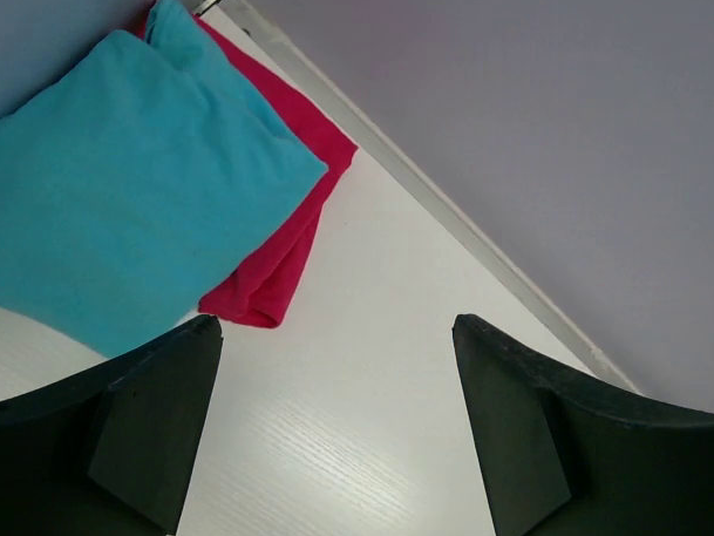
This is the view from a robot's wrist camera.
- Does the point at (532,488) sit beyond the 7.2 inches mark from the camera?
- no
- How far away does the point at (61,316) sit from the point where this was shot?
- 30.4 centimeters
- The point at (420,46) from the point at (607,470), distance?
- 38.6 centimeters
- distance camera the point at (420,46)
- 38.3 centimeters
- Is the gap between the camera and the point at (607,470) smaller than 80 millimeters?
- yes
